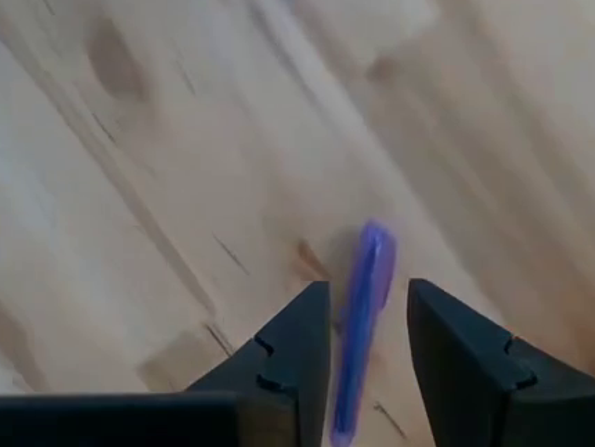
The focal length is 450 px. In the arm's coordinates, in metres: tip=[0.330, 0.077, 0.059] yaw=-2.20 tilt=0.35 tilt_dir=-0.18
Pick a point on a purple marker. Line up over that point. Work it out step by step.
Purple marker: pixel (375, 252)
Spot straight below the gripper: (385, 261)
Error right in the picture ≈ -0.004 m
Error up in the picture ≈ 0.003 m
Picture right, in the arm's axes = (cos(yaw), sin(yaw)) = (cos(-2.20), sin(-2.20)) = (-0.589, -0.808)
Picture up, in the arm's axes = (-sin(yaw), cos(yaw)) = (0.808, -0.589)
Move = error right * picture right + error up * picture up = -0.004 * (-0.589, -0.808) + 0.003 * (0.808, -0.589) = (0.005, 0.001) m
New position = tip + move = (0.330, 0.077) + (0.005, 0.001) = (0.335, 0.078) m
Length of the move = sqrt(0.005^2 + 0.001^2) = 0.005 m
Already lined up (within 0.02 m)? 0.005 < 0.02, so yes
